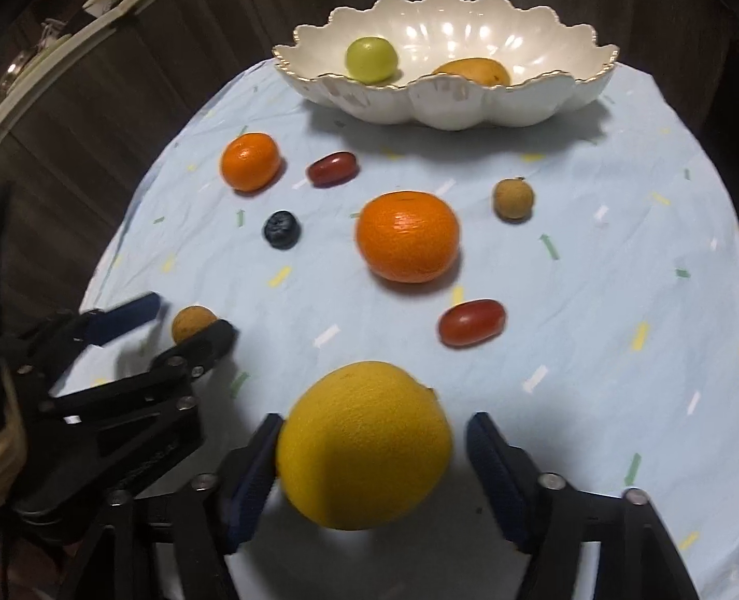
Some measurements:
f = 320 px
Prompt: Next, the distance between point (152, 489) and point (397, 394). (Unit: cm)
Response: They're about 16.1 cm apart.

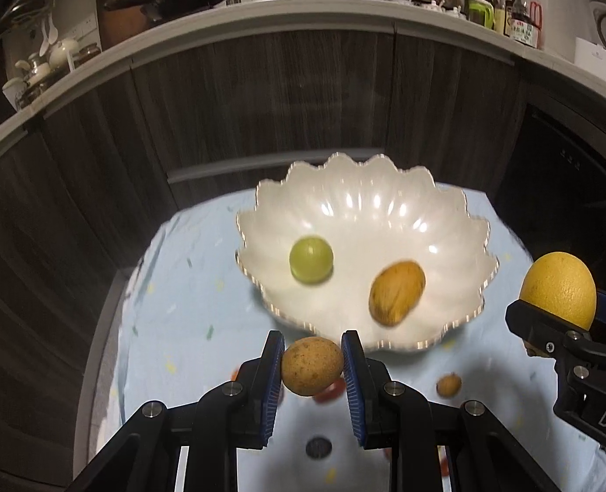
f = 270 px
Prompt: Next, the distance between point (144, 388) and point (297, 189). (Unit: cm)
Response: They're about 30.3 cm apart.

